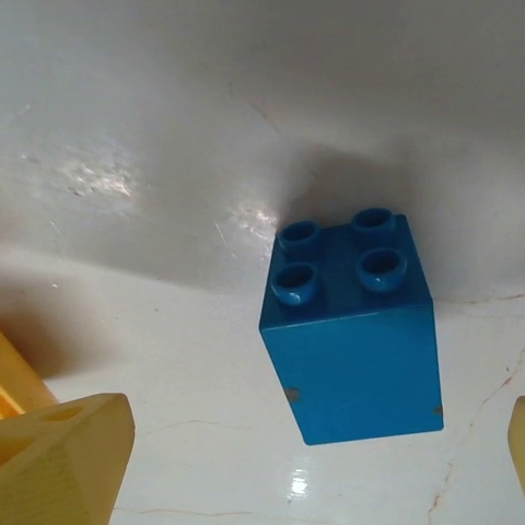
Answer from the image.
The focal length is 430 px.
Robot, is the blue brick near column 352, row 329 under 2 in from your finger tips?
yes
